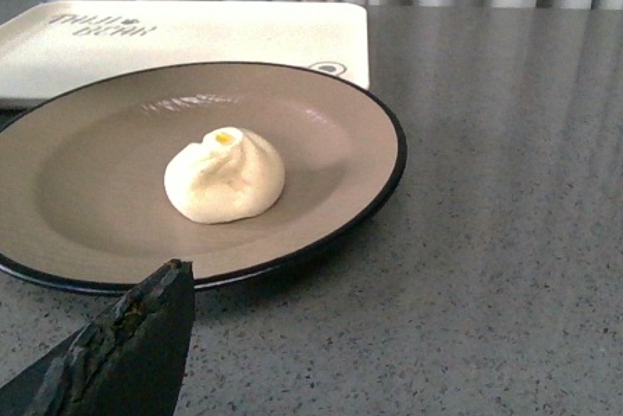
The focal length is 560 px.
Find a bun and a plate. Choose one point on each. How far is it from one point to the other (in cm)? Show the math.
Bun: pixel (221, 177), depth: about 26.3 cm
Plate: pixel (84, 202), depth: about 29.3 cm
Difference in the image plane: about 8.3 cm
Depth difference = 29.3 - 26.3 = 3.0 cm
Total distance = sqrt(difference in the image plane^2 + depth difference^2) = sqrt(8.3^2 + 3.0^2) = 8.8 cm
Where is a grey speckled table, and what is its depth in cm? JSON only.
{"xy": [586, 174], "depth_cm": 36.7}
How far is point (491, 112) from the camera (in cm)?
44.9
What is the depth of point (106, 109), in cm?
34.6
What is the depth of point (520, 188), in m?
0.351
